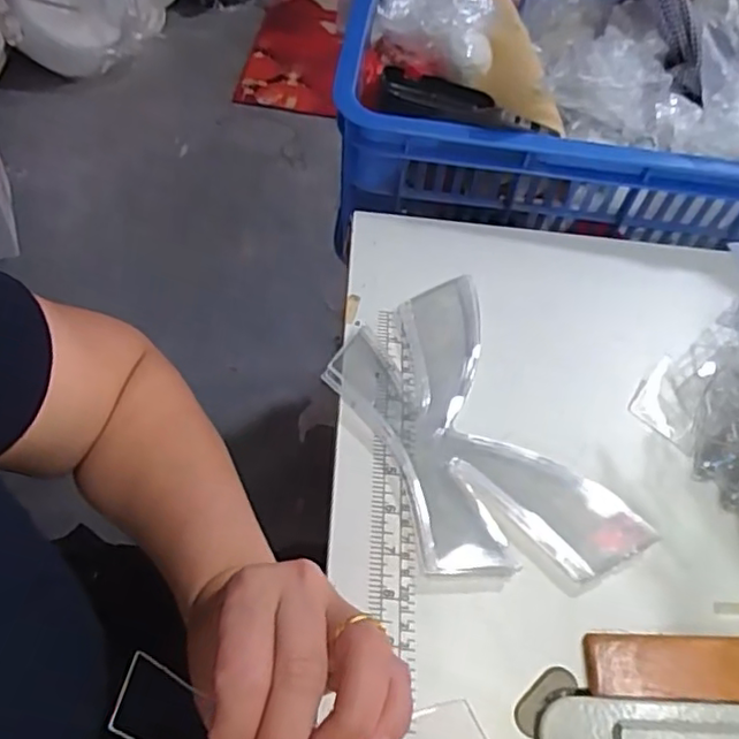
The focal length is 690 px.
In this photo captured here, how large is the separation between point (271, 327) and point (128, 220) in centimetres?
46.3

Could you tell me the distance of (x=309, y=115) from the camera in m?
1.763

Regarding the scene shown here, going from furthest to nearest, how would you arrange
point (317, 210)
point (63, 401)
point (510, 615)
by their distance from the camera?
point (317, 210), point (510, 615), point (63, 401)

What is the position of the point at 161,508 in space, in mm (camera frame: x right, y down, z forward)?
(-108, 72, 354)

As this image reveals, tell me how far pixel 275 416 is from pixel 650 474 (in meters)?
0.909

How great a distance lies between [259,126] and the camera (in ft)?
5.775

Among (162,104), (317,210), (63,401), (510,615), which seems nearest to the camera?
(63,401)

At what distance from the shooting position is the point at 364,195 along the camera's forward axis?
0.611m

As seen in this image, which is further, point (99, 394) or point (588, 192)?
point (588, 192)

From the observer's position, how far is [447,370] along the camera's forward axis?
1.538ft

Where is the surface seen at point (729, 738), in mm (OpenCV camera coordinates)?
(179, 183, 346)

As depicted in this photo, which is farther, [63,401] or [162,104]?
[162,104]

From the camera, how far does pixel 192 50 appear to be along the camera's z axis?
1.898 m

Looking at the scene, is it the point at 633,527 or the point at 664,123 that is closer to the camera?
the point at 633,527

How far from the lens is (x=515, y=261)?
1.782 ft

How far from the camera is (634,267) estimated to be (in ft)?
1.818

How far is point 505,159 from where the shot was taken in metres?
0.547

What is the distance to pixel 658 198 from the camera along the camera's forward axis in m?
0.571

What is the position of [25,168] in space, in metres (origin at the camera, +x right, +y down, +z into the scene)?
(-0.800, -0.467, 1.599)

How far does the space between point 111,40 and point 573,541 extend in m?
1.769

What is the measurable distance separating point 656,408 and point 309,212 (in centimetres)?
117.8

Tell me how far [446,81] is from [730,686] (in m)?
0.523

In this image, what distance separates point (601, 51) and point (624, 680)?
0.518m
